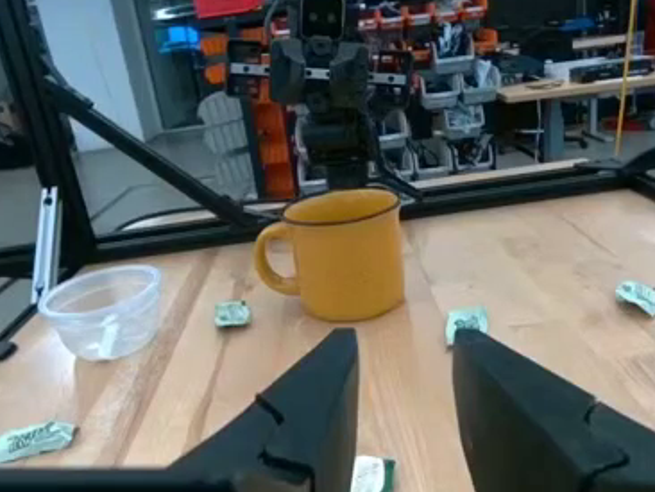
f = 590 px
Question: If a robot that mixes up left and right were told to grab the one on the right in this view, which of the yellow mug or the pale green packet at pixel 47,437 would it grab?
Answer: The pale green packet

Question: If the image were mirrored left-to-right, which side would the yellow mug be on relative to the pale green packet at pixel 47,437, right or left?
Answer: Left

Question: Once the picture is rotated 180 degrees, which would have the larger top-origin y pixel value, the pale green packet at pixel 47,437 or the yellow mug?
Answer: The yellow mug

